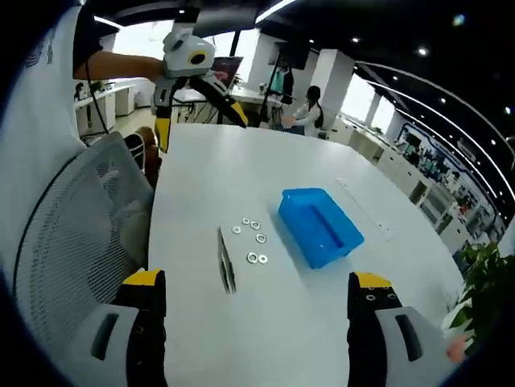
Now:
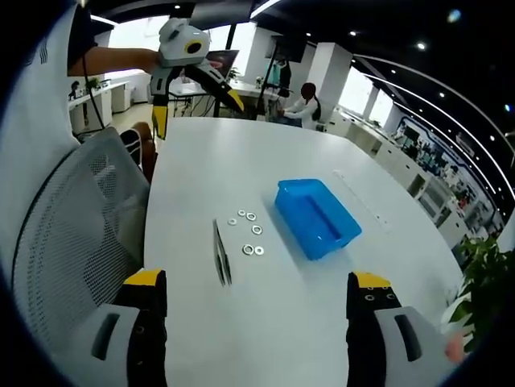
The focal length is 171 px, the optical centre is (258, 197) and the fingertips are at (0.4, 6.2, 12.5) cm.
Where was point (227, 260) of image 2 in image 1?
[231, 268]
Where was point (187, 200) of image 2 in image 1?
[190, 207]
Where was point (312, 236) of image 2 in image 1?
[315, 245]
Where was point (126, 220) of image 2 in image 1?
[129, 224]
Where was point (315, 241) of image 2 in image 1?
[317, 250]
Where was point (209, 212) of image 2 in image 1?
[213, 220]
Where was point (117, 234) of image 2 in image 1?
[120, 238]
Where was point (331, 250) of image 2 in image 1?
[333, 259]
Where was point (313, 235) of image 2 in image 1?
[316, 243]
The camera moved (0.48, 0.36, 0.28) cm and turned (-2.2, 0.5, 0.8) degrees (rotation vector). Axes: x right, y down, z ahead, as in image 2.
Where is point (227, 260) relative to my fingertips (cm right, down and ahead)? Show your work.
Match in image 1: (231, 268)
Lens distortion: small
With the camera's turn undone = (231, 268) rotated by (2.2, -0.5, -0.8) degrees = (231, 261)
Parallax in x = 231 - 227 = 4 px, too small to triangulate
Estimated depth ≈ 24.9 cm
Right of the camera ≈ -4.9 cm
Down from the camera ≈ 9.7 cm
Offset = (right, down, depth) - fingertips = (-4.9, 9.7, 24.9) - (0.4, 6.2, 12.5) = (-5.3, 3.5, 12.4) cm
If I closed now, would that point be between the fingertips? no
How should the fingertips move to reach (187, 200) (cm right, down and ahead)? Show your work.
Match in image 1: (190, 207)
Lens distortion: small
With the camera's turn undone = (190, 207) rotated by (2.2, -0.5, -0.8) degrees = (188, 201)
Parallax in x = 188 - 187 = 1 px, too small to triangulate
Estimated depth ≈ 31.9 cm
Right of the camera ≈ -14.3 cm
Down from the camera ≈ 0.6 cm
Offset = (right, down, depth) - fingertips = (-14.3, 0.6, 31.9) - (0.4, 6.2, 12.5) = (-14.7, -5.6, 19.4) cm
If I closed now, would that point be between the fingertips? no
